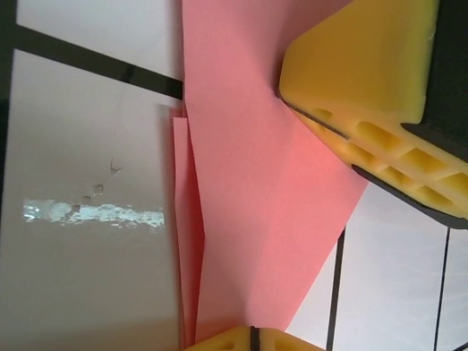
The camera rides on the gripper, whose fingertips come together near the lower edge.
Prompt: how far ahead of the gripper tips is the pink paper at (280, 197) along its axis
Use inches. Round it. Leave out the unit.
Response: 1

